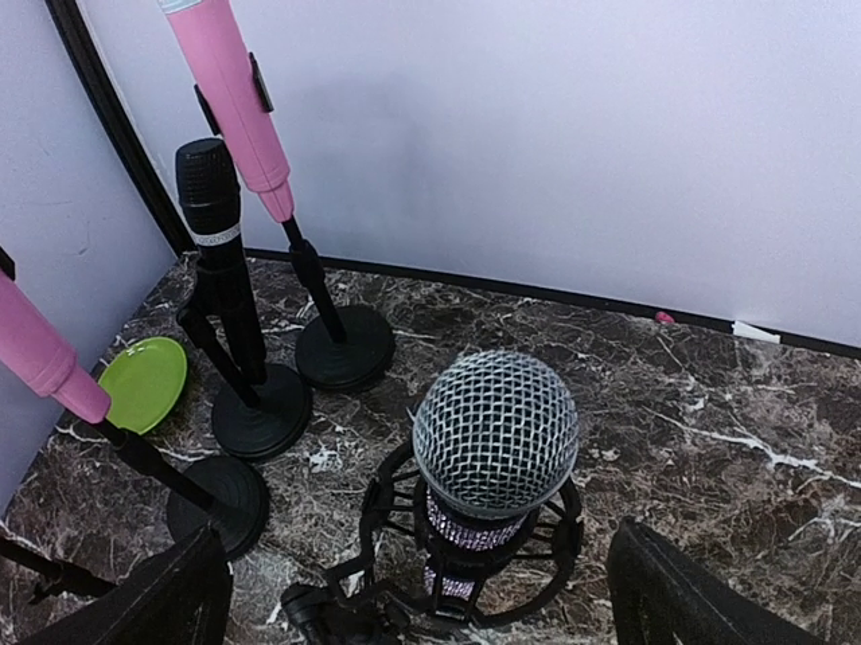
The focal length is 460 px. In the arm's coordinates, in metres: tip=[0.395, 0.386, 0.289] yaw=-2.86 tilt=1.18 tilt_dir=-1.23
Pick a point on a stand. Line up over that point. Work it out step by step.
Stand: at (261, 410)
Spot straight below the gripper: (467, 632)
Gap right in the image ≈ -0.192 m
Gap up in the image ≈ 0.201 m
Image right, in the arm's axes = (cos(yaw), sin(yaw)) = (cos(-2.86), sin(-2.86)) = (-0.961, -0.278)
Image up, in the arm's axes = (-sin(yaw), cos(yaw)) = (0.278, -0.961)
Move = gap right × image right + gap up × image up = -0.192 × (-0.961, -0.278) + 0.201 × (0.278, -0.961) = (0.240, -0.140) m
Goal = tip + move = (0.395, 0.386) + (0.240, -0.140) = (0.635, 0.246) m
Length of the move = √(0.240² + (-0.140)²) = 0.278 m
Already lined up (within 0.02 m)? 0.278 ≥ 0.02, so no
